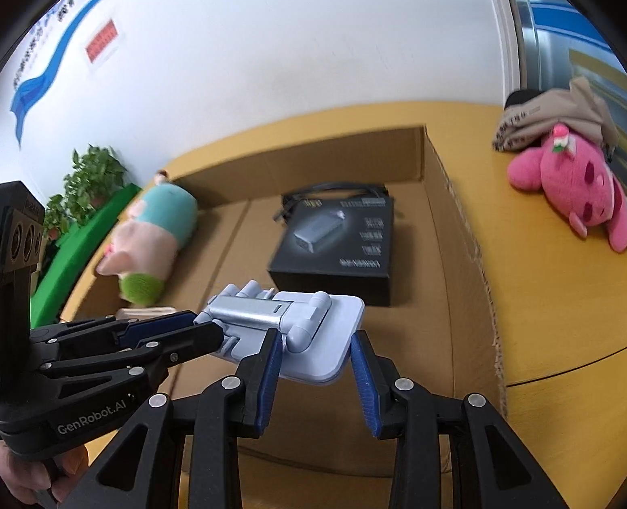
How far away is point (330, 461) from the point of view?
0.429 ft

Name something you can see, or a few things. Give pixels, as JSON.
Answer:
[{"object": "yellow table", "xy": [560, 308]}]

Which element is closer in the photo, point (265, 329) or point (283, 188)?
point (265, 329)

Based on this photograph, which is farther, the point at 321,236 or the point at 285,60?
the point at 285,60

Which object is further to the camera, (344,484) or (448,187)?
(448,187)

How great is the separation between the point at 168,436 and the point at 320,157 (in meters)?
0.329

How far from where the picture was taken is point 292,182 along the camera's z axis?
1.163ft

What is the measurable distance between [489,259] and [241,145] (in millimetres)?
704

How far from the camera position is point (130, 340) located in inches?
4.70

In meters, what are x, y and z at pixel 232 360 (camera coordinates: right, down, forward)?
(-0.051, 0.066, 0.139)

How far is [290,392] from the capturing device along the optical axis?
177mm

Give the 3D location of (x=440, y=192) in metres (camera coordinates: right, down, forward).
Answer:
(0.120, -0.061, 0.210)

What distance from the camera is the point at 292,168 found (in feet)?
1.105

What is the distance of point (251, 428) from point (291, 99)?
0.865 meters

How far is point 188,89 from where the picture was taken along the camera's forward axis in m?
0.681

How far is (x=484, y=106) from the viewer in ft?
1.782

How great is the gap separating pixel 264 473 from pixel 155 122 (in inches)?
45.65

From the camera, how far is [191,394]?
192mm
